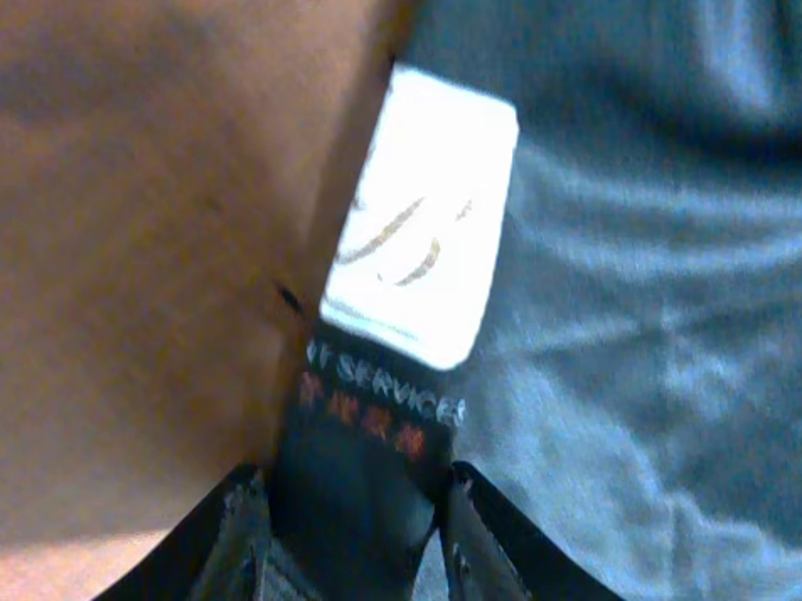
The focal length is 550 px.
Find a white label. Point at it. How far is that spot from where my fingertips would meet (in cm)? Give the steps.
Where the fingertips would meet: pixel (350, 492), depth ≈ 9.5 cm
White label: pixel (420, 239), depth ≈ 7.9 cm
Ahead = object depth − fingertip depth = 7.9 − 9.5 = -1.6 cm
Right of the fingertips ≈ 1.0 cm
Down from the fingertips ≈ -4.2 cm
Distance = √(ahead² + right² + down²) = √((-1.6)² + 1.0² + (-4.2)²) = 4.6 cm
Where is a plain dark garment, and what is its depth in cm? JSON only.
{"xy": [674, 384], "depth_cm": 10.2}
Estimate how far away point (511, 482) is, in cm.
10.0
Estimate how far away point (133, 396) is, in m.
0.086
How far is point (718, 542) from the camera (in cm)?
11.8
